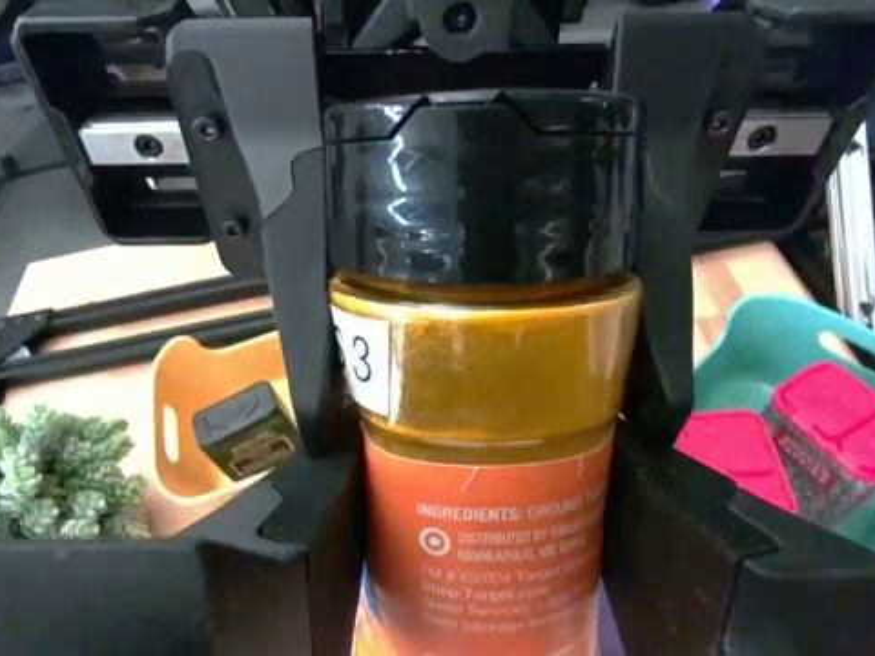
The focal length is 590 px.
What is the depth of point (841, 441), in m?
0.315
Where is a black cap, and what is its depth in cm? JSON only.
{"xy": [482, 179], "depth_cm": 6.9}
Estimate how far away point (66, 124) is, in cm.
12.9
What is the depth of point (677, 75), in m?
0.110
